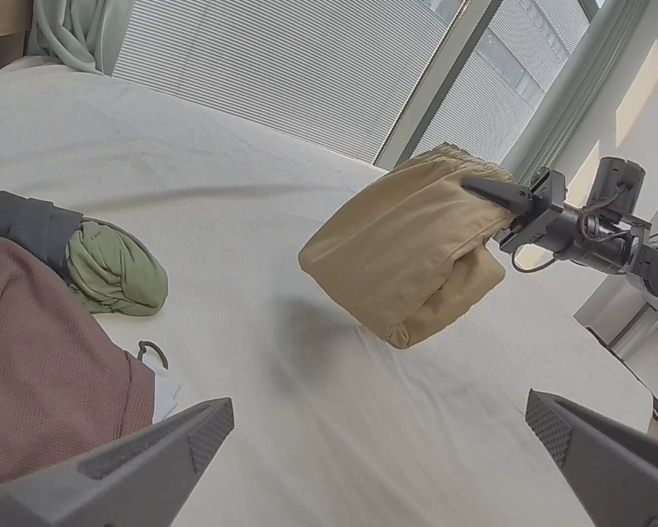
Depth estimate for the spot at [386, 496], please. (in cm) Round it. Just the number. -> 27
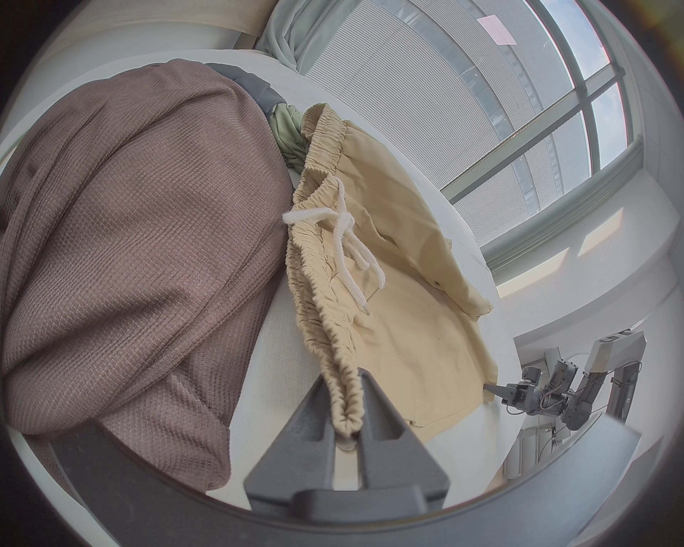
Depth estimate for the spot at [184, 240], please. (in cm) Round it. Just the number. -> 8
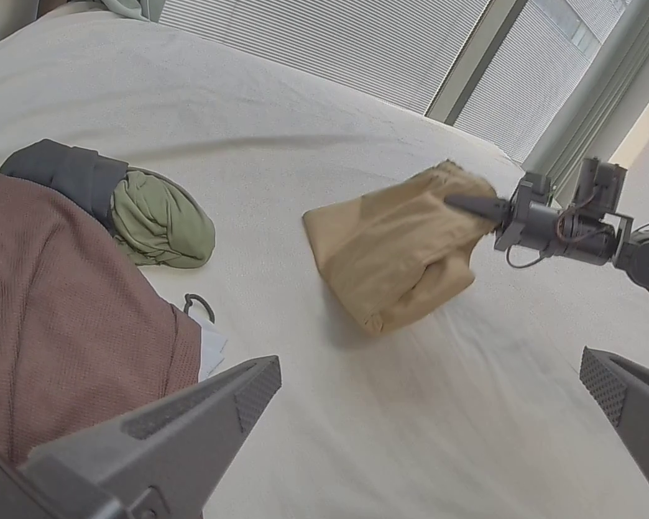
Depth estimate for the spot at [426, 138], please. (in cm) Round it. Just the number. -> 104
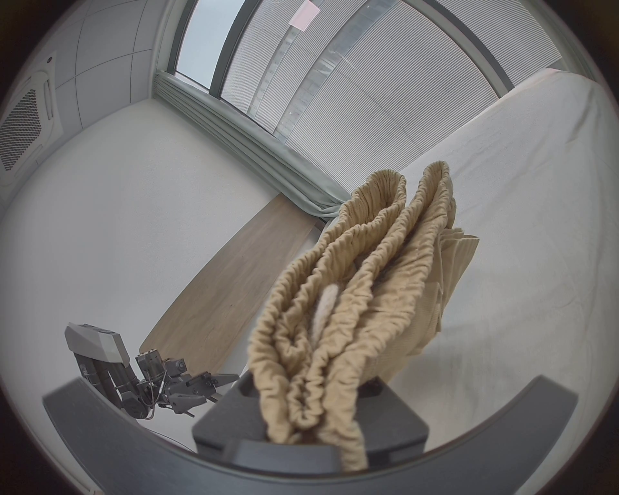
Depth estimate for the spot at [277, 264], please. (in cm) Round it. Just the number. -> 107
